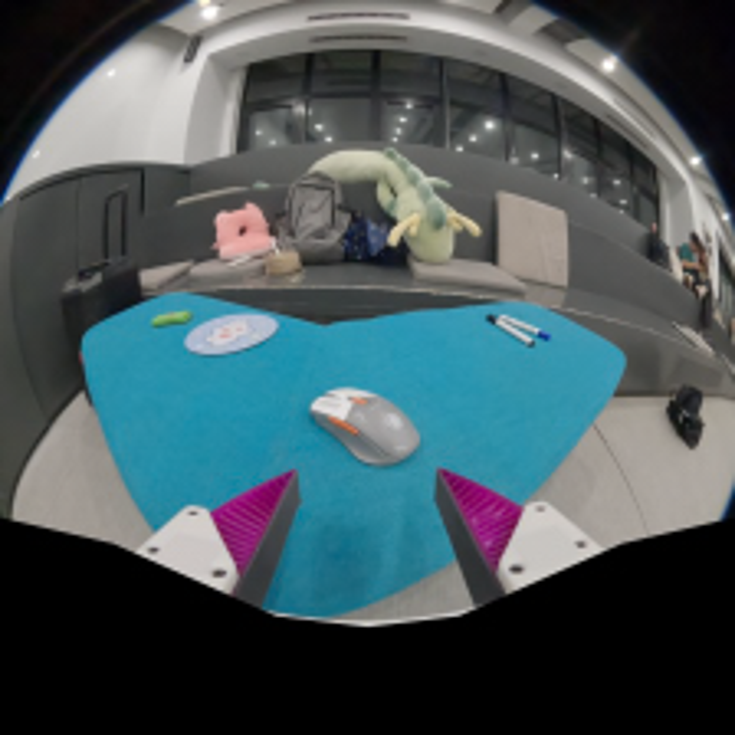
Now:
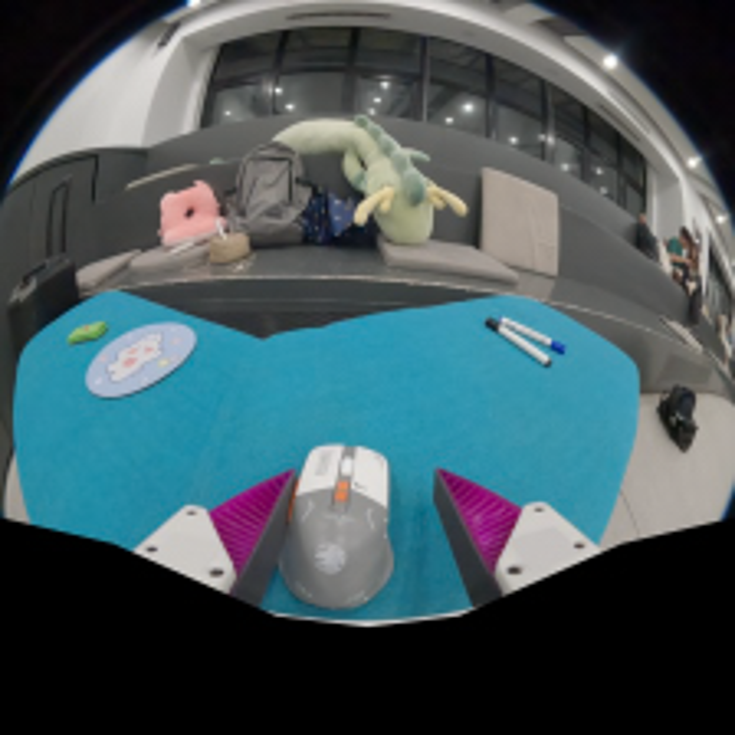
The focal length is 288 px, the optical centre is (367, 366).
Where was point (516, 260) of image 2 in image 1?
[529, 274]
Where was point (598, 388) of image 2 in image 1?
[575, 363]
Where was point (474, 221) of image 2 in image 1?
[490, 240]
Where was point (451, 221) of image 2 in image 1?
[470, 241]
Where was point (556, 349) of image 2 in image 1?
[542, 337]
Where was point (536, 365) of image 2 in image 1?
[522, 345]
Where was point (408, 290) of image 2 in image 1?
[432, 298]
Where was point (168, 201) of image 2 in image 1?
[223, 220]
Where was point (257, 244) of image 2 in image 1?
[306, 261]
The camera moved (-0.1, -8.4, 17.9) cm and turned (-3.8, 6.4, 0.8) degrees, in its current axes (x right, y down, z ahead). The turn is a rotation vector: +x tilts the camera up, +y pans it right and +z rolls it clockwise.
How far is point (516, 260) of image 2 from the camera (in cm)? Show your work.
Match in image 1: (529, 274)
Lens distortion: too large to triangulate
Depth by eye ≈ 113.8 cm
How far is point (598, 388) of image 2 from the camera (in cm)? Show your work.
Match in image 1: (575, 363)
Lens distortion: too large to triangulate
Depth by eye ≈ 35.8 cm
